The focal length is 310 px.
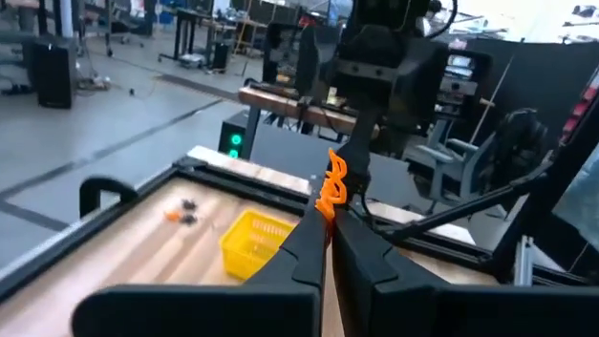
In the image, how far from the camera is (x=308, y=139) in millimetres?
1610

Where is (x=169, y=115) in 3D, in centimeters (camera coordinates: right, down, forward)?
(-148.5, -61.1, 354.4)

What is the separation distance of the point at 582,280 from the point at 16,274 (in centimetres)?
103.8

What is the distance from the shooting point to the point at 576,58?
276.4 centimetres

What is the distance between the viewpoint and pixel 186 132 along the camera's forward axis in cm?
321.3

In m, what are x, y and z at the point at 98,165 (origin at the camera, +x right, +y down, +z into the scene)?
(-1.462, -0.021, 2.246)

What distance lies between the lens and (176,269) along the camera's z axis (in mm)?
461

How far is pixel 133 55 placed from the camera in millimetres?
5448

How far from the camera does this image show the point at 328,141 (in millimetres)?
1598

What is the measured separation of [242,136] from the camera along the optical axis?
220.6cm

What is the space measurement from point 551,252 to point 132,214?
3096 millimetres

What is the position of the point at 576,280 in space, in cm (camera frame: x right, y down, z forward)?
(61.7, 24.9, 67.6)

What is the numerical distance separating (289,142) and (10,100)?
293.1cm

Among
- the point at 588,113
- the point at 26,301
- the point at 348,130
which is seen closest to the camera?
the point at 26,301

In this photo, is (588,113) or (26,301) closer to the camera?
(26,301)

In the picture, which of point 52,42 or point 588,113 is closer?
point 588,113

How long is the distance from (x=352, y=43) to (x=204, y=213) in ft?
1.49

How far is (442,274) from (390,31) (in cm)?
52.5

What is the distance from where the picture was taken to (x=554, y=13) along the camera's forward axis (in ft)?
11.76

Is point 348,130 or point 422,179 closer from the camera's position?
point 348,130

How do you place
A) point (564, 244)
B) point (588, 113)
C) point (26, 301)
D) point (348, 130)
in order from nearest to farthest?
point (26, 301), point (588, 113), point (348, 130), point (564, 244)

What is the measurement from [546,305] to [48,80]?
3789mm

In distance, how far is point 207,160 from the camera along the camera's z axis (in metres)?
0.78
